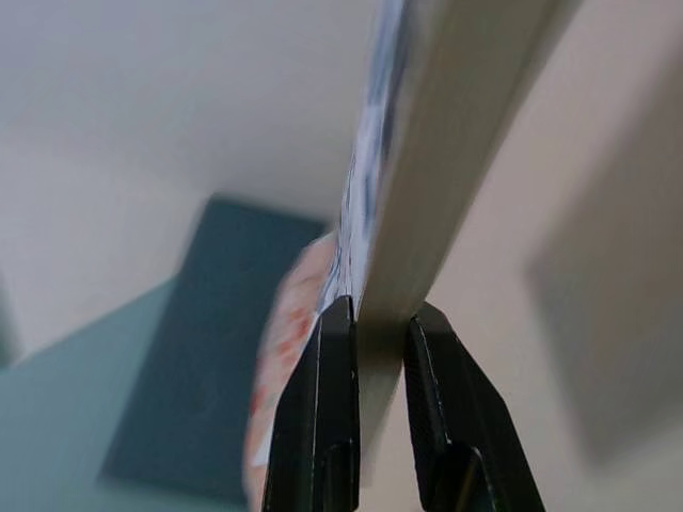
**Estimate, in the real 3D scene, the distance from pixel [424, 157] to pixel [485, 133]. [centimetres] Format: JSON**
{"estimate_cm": 1}

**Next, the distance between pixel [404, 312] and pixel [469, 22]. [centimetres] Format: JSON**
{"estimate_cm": 5}

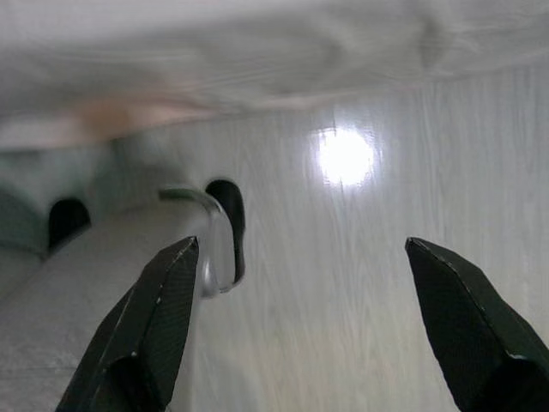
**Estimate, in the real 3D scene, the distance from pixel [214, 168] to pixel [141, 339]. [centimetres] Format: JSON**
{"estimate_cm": 54}

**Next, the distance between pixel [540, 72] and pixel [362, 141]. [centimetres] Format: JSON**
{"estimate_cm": 34}

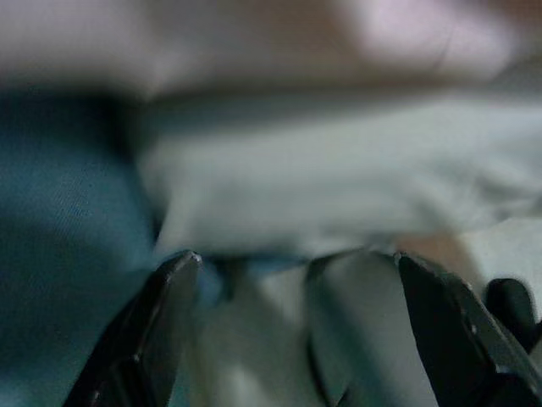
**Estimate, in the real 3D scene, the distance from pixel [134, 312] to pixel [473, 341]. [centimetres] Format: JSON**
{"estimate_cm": 7}

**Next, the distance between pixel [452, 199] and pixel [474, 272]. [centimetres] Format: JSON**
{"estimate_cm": 49}

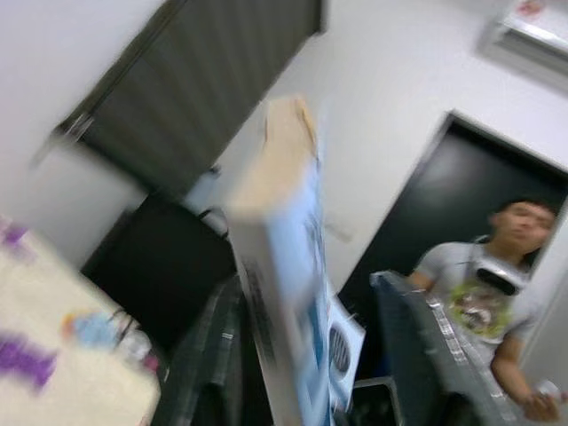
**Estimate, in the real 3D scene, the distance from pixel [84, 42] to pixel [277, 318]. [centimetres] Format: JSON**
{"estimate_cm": 102}

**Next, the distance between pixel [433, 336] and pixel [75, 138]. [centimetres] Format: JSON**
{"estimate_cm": 109}

